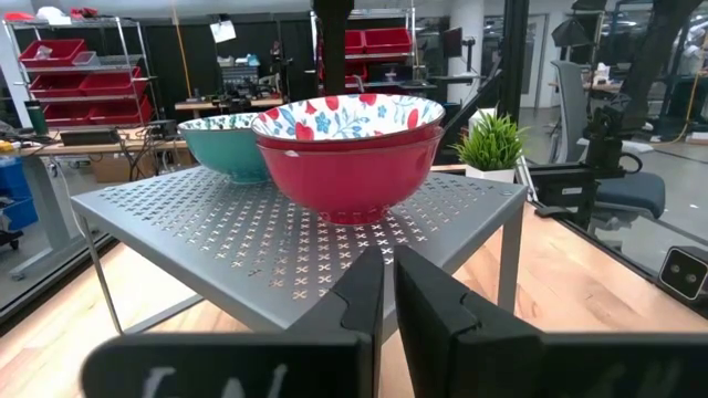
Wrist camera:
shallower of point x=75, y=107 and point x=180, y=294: point x=180, y=294
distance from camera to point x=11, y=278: 2.2 m
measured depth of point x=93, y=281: 0.5 m
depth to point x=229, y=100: 4.1 m
